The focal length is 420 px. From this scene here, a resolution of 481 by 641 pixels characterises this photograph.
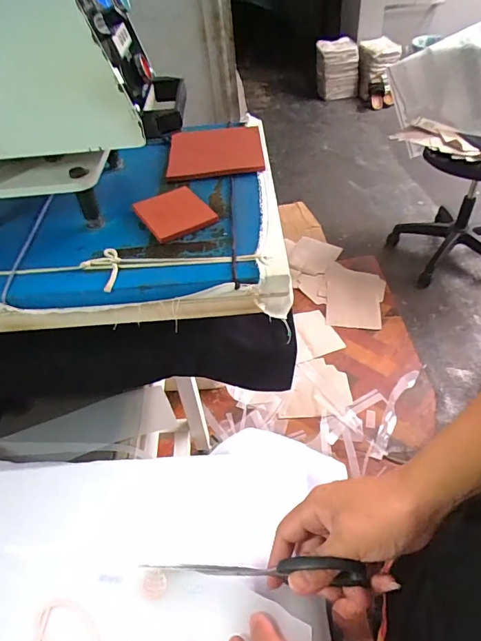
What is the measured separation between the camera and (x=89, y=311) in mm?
455

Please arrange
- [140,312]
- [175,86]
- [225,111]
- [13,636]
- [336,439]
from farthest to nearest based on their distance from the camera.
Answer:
1. [225,111]
2. [336,439]
3. [175,86]
4. [140,312]
5. [13,636]

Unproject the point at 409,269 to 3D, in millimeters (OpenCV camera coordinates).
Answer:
(753, -228, 1886)

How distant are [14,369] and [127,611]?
0.321 m

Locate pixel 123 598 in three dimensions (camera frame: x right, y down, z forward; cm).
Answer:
(-9.7, 23.0, 35.1)

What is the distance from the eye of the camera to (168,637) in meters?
0.331

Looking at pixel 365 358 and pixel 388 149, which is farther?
pixel 388 149

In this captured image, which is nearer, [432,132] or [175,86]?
[175,86]

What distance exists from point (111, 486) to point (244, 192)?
38.1 centimetres

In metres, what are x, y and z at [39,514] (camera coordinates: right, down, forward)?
(-0.190, 0.183, 0.401)

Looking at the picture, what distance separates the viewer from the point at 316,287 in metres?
1.828

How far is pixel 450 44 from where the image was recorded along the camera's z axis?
4.899ft

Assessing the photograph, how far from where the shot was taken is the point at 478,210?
2138mm

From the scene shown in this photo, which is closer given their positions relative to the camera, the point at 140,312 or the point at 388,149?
the point at 140,312

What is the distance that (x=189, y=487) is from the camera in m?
0.408

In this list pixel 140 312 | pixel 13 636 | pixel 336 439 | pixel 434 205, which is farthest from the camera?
pixel 434 205

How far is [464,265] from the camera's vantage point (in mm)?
1867

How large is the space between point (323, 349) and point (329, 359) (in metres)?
0.051

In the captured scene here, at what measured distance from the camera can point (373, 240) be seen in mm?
2055

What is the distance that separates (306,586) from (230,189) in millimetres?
444

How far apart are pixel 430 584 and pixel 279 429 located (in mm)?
1013

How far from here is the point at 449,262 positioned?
186.6cm

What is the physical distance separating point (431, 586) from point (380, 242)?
185.9cm
